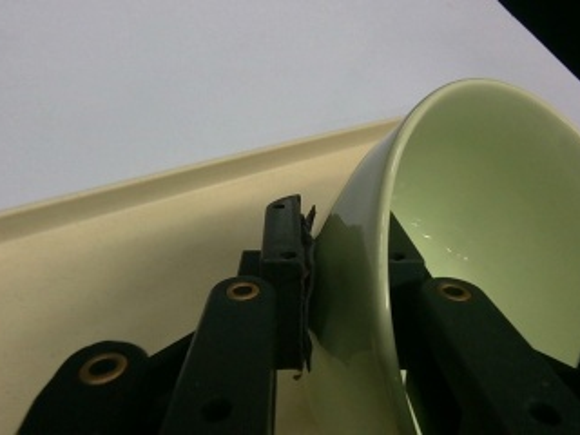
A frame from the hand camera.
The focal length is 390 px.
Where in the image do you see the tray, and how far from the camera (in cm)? x=87, y=263, 16 cm
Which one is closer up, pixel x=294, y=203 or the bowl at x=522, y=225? Pixel x=294, y=203.
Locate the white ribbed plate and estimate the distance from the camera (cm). No white ribbed plate in this image.
